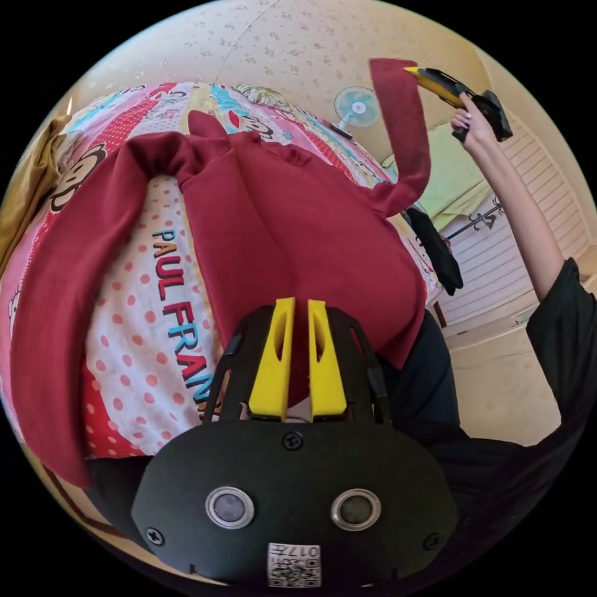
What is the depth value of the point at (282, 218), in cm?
21cm

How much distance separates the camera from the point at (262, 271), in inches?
6in

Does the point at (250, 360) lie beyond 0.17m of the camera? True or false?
false

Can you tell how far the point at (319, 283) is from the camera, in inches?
8in

